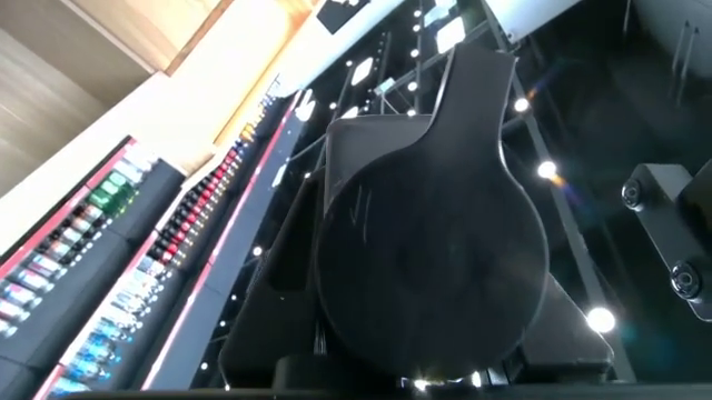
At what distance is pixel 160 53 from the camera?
0.665 m

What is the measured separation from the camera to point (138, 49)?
2.163ft

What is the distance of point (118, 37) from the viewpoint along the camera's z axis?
647 millimetres

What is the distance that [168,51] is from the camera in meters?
0.661

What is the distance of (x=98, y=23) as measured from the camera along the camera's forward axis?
0.631 metres

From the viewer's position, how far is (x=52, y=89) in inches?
27.59
